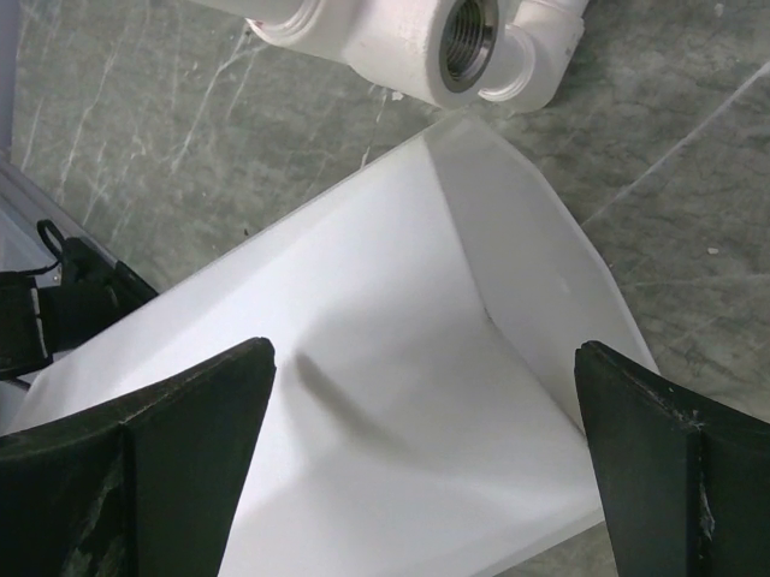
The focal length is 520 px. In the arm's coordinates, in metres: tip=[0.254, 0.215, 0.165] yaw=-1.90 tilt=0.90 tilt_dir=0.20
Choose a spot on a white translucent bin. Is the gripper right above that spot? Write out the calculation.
White translucent bin: at (425, 291)
Spot straight below the gripper: (438, 346)
Offset right in the picture ≈ -0.003 m
Offset up in the picture ≈ 0.017 m
Picture right, in the arm's axes = (cos(yaw), sin(yaw)) = (cos(-1.90), sin(-1.90)) = (-0.323, -0.946)
Picture up, in the arm's axes = (-sin(yaw), cos(yaw)) = (0.946, -0.323)
Move = offset right × picture right + offset up × picture up = -0.003 × (-0.323, -0.946) + 0.017 × (0.946, -0.323) = (0.017, -0.003) m
New position = tip + move = (0.254, 0.215) + (0.017, -0.003) = (0.271, 0.212) m
Length of the move = √(0.017² + (-0.003)²) = 0.017 m
Lined up (within 0.02 m)? 0.017 < 0.02, so yes
